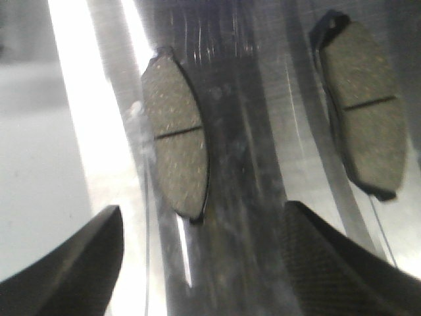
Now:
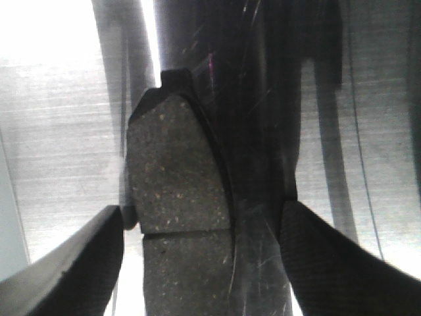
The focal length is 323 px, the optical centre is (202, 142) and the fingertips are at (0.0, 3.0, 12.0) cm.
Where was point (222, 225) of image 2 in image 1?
[197, 123]
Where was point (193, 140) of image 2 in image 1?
[175, 77]
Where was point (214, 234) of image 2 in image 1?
[193, 130]
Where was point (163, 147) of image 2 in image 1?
[160, 83]
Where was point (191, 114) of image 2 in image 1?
[173, 63]
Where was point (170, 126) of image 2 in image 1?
[163, 71]
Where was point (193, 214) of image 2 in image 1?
[181, 120]
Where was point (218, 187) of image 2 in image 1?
[192, 102]
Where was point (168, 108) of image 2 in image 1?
[162, 61]
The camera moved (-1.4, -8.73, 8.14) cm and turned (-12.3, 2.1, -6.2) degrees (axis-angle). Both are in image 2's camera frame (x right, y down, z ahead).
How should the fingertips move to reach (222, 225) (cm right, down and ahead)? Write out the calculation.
Match in image 1: (197, 123)
Lens distortion: small
Corrected for the turn = (197, 123) rotated by (12.3, -2.1, 6.2) degrees = (191, 50)
Disparity in y = 50 − 225 = -175 px
Pixels from centre = 50 − 142 = -92 px
Depth = (focal length × move down − pixels from centre × move ahead) / disparity = (323 × (-8.73) − (-92) × 8.14) / (-175) = (-2819.79 − (-748.88)) / (-175) = -2070.91 / (-175) = 11.8 cm
Right of the camera = (x − centre x) × depth / focal length = (222 − 202) × 11.8 / 323 = 0.7 cm
Down from the camera = (y − centre y) × depth / focal length = (225 − 142) × 11.8 / 323 = 3.0 cm
From the fingertips = (right, down, depth) − fingertips = (0.7, 3.0, 11.8) − (0.0, 3.0, 12.0) = (0.7, 0.0, -0.2) cm
Would closing now pinch that exact spot? yes
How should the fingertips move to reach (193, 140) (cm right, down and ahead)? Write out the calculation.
Match in image 1: (175, 77)
Lens distortion: small
Corrected for the turn = (175, 77) rotated by (12.3, -2.1, 6.2) degrees = (172, -3)
Disparity in y = -3 − 140 = -143 px
Pixels from centre = -3 − 142 = -145 px
Depth = (focal length × move down − pixels from centre × move ahead) / disparity = (323 × (-8.73) − (-145) × 8.14) / (-143) = (-2819.79 − (-1180.3)) / (-143) = -1639.49 / (-143) = 11.5 cm
Right of the camera = (x − centre x) × depth / focal length = (193 − 202) × 11.5 / 323 = -0.3 cm
Down from the camera = (y − centre y) × depth / focal length = (140 − 142) × 11.5 / 323 = -0.1 cm
From the fingertips = (right, down, depth) − fingertips = (-0.3, -0.1, 11.5) − (0.0, 3.0, 12.0) = (-0.3, -3.1, -0.5) cm
Would closing now pinch that exact spot? no
